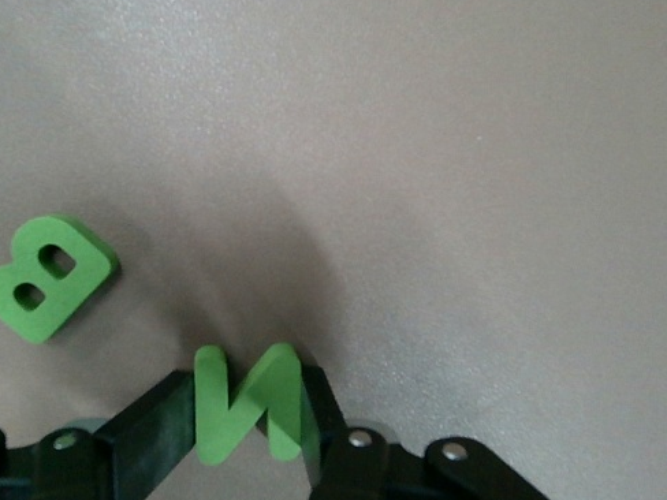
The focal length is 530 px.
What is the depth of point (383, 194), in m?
0.152
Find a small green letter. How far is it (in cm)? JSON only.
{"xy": [33, 293], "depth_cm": 14.4}
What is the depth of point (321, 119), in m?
0.148
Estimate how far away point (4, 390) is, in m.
0.148
